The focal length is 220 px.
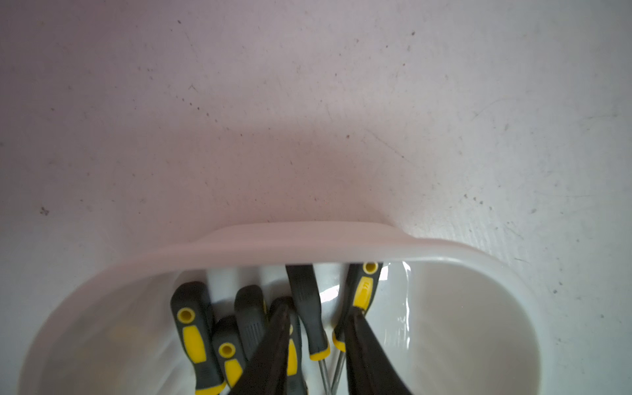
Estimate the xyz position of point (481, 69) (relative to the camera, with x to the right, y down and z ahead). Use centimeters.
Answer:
(9.1, -6.5, 12.3)

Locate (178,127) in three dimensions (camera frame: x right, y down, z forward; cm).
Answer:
(-7.2, -3.2, 11.4)

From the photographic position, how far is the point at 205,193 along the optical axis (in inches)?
4.71

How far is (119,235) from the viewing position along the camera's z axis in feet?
0.391

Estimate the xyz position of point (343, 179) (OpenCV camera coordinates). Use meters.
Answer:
(0.015, -0.008, 0.125)

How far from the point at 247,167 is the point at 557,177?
0.614 feet

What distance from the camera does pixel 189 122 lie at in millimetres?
114

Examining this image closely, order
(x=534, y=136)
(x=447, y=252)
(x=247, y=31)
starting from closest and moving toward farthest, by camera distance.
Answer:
(x=447, y=252) < (x=247, y=31) < (x=534, y=136)

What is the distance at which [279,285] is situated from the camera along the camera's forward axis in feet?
0.424

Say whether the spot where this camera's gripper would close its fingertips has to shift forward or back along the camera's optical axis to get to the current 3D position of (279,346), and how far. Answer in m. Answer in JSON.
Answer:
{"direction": "back", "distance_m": 0.020}

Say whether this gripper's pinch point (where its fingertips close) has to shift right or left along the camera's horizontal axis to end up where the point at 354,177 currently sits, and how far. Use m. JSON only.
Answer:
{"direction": "right", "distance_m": 0.021}

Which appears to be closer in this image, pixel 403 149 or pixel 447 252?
pixel 447 252

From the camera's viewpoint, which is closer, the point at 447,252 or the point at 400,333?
the point at 447,252

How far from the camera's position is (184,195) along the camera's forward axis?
0.119 metres

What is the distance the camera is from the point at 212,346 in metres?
0.118

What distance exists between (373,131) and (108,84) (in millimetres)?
136

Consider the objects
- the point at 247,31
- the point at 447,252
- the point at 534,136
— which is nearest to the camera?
the point at 447,252

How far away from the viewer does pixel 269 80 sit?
0.114 meters

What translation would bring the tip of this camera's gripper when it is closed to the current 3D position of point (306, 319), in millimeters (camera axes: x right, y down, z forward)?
(-6, 12, 23)

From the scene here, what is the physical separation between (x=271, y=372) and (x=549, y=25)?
206 mm

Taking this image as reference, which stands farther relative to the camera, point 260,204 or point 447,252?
point 260,204

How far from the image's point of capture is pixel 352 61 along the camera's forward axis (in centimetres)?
11.6

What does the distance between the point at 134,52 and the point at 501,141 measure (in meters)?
0.202

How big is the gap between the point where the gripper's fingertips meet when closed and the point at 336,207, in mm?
55

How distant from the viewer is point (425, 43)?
11.8cm

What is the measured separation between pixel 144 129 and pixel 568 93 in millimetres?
238

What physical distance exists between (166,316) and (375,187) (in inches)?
5.21
